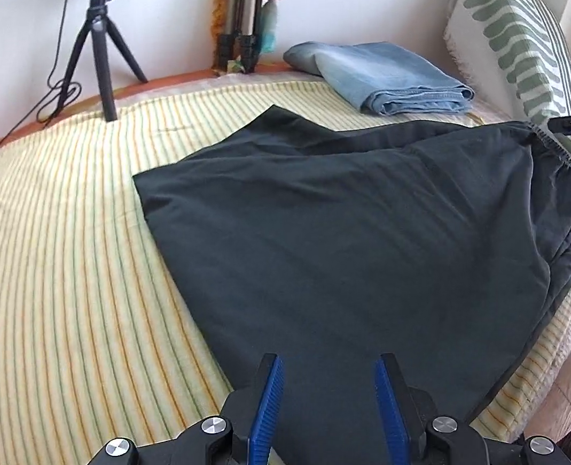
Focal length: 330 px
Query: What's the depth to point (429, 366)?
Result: 16.2 centimeters.
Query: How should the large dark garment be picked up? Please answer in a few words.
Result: Pinch an edge and lift gently.
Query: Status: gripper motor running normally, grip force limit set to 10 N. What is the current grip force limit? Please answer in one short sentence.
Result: The grip force limit is set to 10 N.
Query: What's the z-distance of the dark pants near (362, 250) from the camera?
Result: 22.7 centimeters.
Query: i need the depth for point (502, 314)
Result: 18.6 centimeters.
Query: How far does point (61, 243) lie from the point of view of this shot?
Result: 21.5 centimeters.
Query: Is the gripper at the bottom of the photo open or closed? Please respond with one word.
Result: Open
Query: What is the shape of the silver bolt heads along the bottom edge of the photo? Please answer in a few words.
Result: Round and domed.
